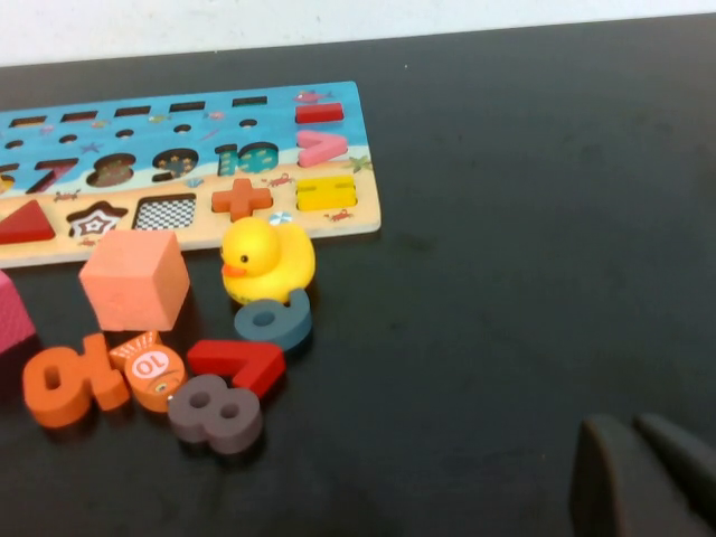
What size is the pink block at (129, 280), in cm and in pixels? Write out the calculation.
True size ≈ 4.8 cm
Endpoints: (81, 280), (188, 280)
Apparent size = 188 − 81 = 107 px
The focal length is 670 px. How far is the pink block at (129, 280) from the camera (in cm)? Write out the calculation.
Depth = focal length × true size / apparent size = 670 × 4.8 / 107 = 30.1 cm
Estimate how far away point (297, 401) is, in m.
0.267
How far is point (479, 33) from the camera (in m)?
0.530
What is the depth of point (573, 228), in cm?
33.9
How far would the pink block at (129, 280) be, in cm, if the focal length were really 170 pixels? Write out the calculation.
Depth = focal length × true size / apparent size = 170 × 4.8 / 107 = 7.6 cm
